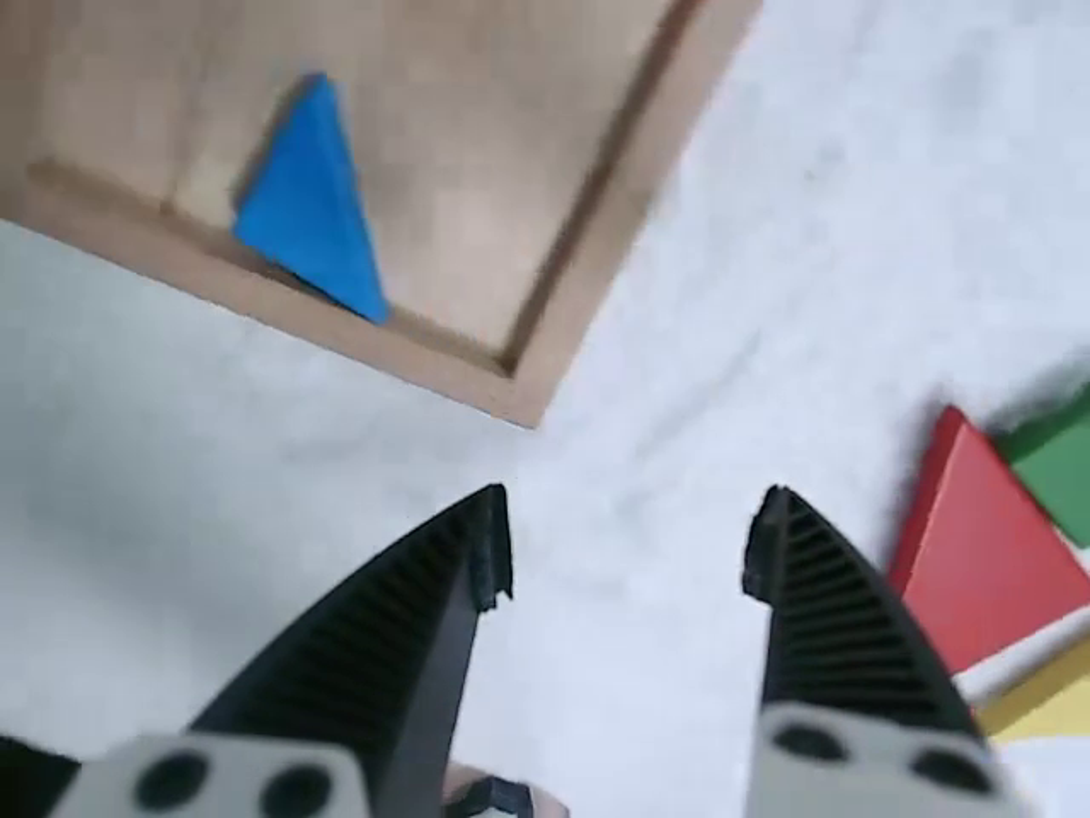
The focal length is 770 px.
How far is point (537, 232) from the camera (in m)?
0.157
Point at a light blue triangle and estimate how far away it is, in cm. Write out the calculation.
Location: (312, 207)
Endpoints: (231, 226), (360, 195)
Size in pixels = sqrt((360 - 231)^2 + (226 - 195)^2) = 133 px
Actual size ≈ 2.6 cm
Depth = focal length * actual size / size in pixels = 770 * 2.6 / 133 = 15.1 cm
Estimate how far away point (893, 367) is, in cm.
17.2
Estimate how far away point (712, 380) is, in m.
0.174
